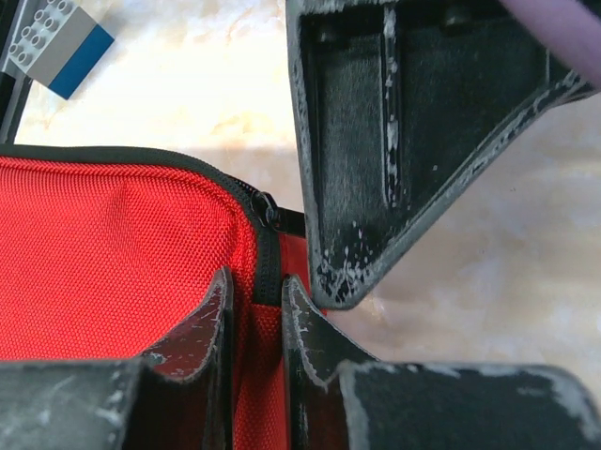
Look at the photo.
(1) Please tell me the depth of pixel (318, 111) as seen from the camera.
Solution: about 10.7 cm
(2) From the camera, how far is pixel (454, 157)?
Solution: about 10.2 cm
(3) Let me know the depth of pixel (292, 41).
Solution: about 9.6 cm
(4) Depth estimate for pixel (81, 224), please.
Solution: about 15.5 cm
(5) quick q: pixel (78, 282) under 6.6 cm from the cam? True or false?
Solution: false
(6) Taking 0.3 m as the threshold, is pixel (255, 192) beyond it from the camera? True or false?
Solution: false
